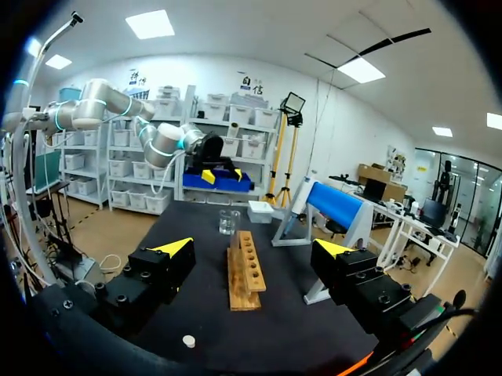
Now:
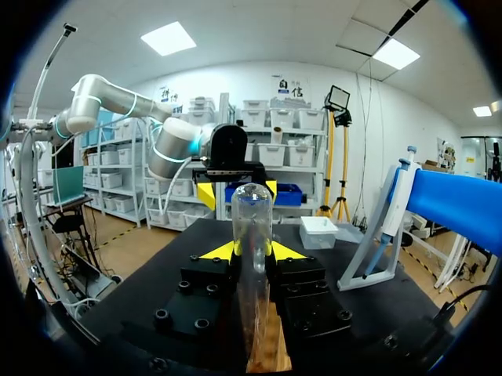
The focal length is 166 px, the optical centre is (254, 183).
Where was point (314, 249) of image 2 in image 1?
[258, 223]
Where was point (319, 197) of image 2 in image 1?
[265, 185]
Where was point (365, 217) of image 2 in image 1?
hidden
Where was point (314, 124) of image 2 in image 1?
[267, 122]
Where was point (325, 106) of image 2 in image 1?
[280, 109]
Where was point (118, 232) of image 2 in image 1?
[82, 215]
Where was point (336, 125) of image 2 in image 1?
[288, 125]
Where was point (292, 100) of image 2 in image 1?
[251, 97]
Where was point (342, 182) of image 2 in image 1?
[287, 174]
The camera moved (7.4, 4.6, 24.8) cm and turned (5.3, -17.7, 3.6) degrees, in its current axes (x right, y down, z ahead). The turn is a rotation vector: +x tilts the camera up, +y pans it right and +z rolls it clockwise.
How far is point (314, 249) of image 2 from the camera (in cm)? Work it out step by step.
In image 1: (258, 223)
Lens distortion: too large to triangulate
Depth ~ 45.5 cm
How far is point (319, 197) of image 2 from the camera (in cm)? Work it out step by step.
In image 1: (265, 185)
Lens distortion: small
With the camera's turn undone = (265, 185) rotated by (-5.3, 17.7, -3.6) degrees = (320, 199)
Shift in y = 199 - 197 = 2 px, too small to triangulate
Depth ~ 210.5 cm
